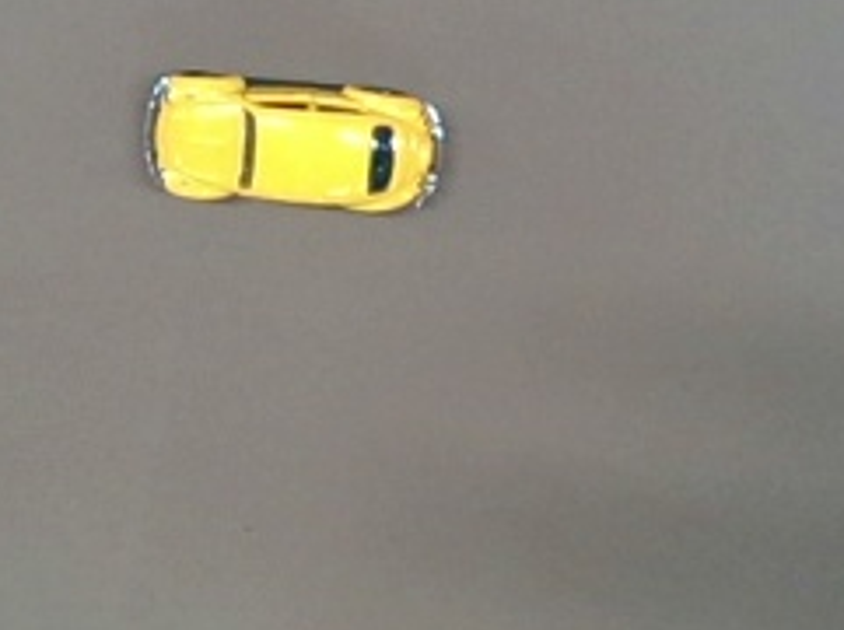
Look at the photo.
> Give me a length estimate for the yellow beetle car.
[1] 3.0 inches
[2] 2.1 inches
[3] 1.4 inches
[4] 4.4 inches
4
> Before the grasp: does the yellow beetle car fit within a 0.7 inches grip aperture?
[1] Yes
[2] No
2
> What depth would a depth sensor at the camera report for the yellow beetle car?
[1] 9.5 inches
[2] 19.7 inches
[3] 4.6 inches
2
